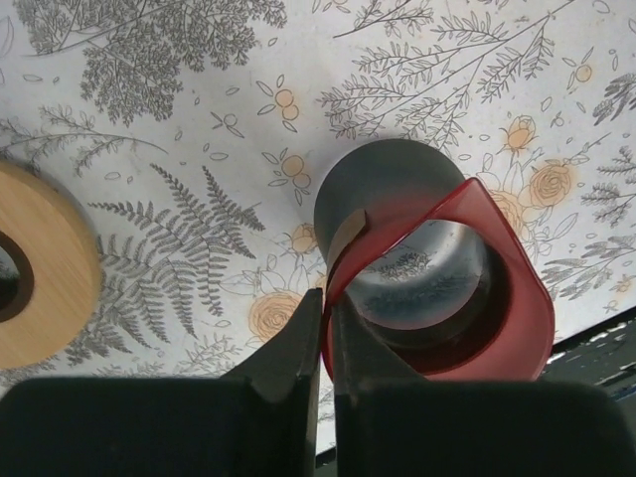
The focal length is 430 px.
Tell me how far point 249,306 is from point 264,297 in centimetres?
1.1

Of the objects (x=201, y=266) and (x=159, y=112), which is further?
(x=201, y=266)

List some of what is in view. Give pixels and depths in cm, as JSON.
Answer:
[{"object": "red-collared cup", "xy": [513, 298], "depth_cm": 15.7}]

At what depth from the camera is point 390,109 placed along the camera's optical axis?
236mm

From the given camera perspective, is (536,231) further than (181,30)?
Yes

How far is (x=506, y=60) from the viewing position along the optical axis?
231 mm

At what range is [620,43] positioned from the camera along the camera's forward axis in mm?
231

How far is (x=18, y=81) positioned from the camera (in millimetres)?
222

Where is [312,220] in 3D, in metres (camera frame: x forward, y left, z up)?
(0.255, 0.003, 0.011)

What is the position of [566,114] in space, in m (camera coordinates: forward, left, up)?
(0.242, -0.145, 0.072)

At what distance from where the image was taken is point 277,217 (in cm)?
25.3

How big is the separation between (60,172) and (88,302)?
2.87 inches

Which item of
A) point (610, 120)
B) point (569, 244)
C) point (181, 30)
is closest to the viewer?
point (181, 30)

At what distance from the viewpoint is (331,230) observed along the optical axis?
22.5 cm

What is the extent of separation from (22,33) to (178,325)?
0.577 ft

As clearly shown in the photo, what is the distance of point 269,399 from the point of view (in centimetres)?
4.0

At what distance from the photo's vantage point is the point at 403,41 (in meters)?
0.225

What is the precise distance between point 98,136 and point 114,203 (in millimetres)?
37
